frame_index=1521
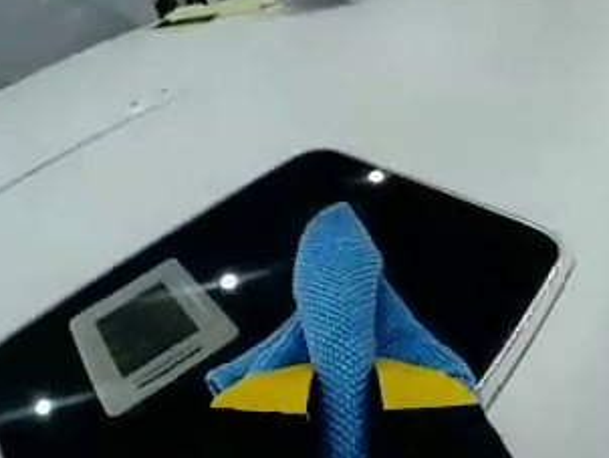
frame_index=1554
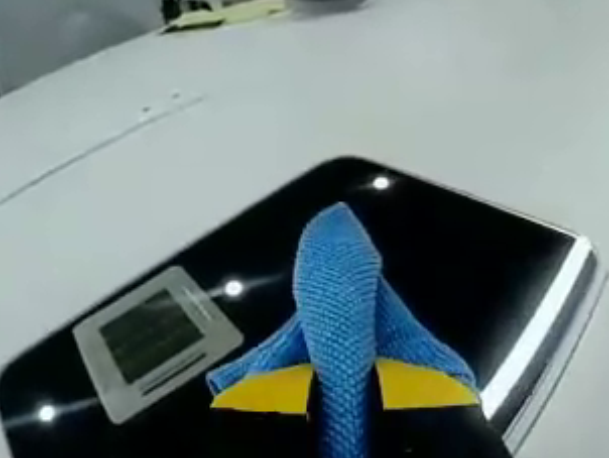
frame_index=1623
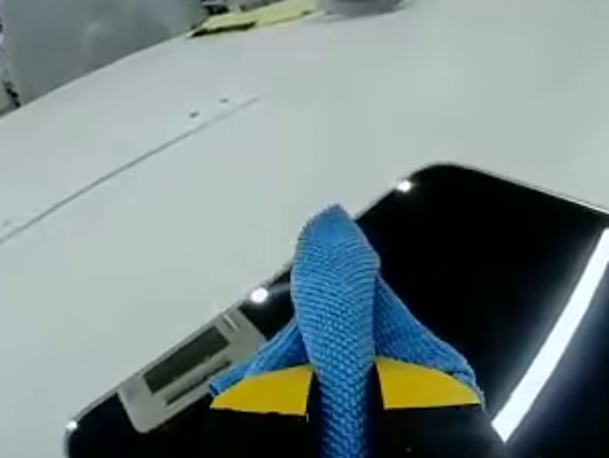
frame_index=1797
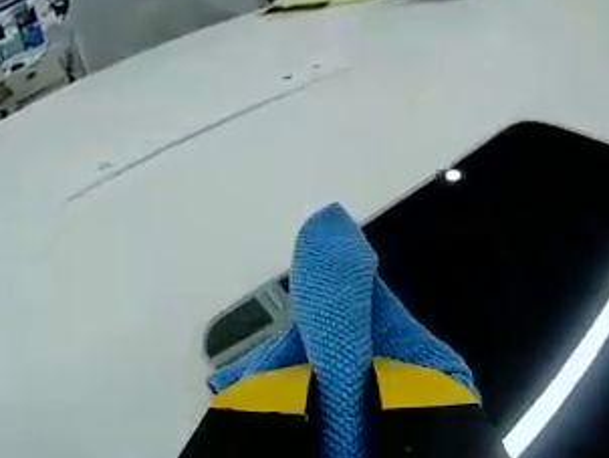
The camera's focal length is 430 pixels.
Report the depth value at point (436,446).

70 millimetres

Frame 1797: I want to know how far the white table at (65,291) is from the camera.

214 millimetres

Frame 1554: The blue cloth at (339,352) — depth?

110 millimetres

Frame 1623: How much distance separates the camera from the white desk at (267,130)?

322 millimetres

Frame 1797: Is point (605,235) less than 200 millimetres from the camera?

yes

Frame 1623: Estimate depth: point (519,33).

421 millimetres

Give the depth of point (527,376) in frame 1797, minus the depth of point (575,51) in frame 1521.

-234 millimetres

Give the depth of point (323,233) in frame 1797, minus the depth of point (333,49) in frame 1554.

-313 millimetres

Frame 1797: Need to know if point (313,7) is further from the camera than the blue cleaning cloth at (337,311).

yes

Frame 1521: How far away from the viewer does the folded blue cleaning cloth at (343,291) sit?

125 millimetres

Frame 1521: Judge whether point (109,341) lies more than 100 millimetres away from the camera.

yes

